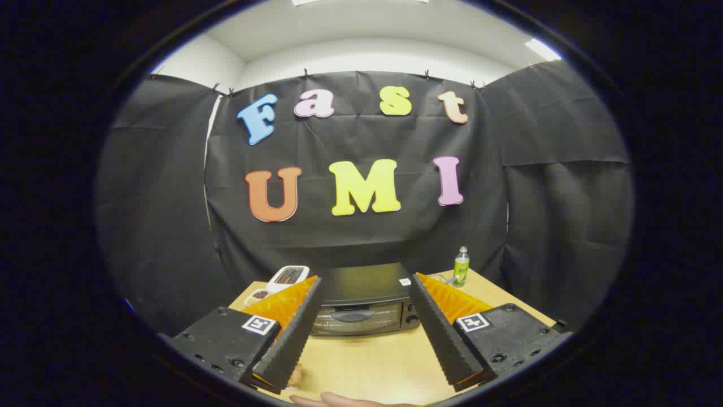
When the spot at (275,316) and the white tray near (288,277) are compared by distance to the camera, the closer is the spot at (275,316).
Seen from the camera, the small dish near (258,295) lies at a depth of 635 mm.
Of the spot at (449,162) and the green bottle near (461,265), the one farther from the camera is the spot at (449,162).
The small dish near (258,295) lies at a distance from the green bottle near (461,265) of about 871 mm.
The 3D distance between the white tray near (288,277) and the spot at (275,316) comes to 602 mm.
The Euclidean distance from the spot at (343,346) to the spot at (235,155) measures 1165 mm.
